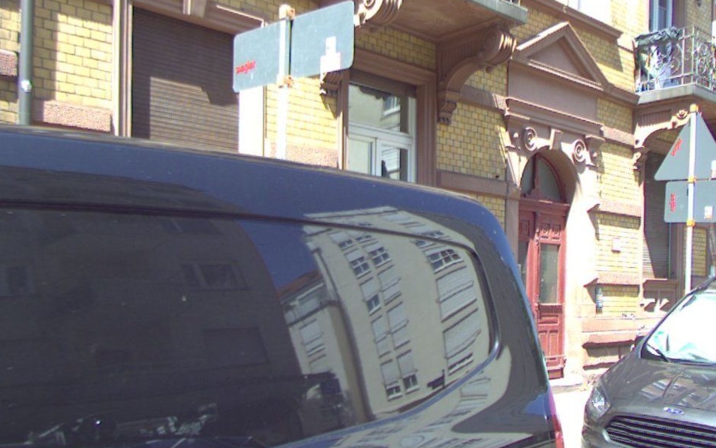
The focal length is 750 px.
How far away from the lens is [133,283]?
1.35 metres

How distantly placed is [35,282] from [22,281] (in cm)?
2

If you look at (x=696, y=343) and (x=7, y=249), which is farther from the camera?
(x=696, y=343)

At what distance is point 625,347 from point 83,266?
15.0ft

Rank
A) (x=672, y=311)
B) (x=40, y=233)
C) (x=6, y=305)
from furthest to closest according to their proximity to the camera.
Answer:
1. (x=672, y=311)
2. (x=40, y=233)
3. (x=6, y=305)

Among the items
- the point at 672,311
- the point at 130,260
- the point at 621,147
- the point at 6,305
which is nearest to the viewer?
the point at 6,305

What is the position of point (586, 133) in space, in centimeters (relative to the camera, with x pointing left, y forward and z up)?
(-331, 1111, 124)

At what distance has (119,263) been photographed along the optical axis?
1366 mm

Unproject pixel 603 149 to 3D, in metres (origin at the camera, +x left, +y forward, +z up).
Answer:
(-3.71, 11.58, 1.05)

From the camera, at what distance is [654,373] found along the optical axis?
4.44m

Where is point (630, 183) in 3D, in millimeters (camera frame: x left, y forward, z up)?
(-4327, 12118, 593)

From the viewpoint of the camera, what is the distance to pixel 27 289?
124 centimetres

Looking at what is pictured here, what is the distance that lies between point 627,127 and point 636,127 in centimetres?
15

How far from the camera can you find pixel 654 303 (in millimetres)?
5466

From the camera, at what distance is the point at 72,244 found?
1.31 metres

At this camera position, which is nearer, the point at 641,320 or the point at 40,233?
the point at 40,233

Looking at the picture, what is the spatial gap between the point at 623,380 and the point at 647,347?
2.86 ft

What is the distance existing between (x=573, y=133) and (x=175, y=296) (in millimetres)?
10273

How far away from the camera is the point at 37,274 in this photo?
1.14 metres

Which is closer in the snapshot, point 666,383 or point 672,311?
point 666,383

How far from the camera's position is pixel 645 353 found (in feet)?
15.9

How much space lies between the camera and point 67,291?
50.2 inches

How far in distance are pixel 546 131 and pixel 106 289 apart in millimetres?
9816
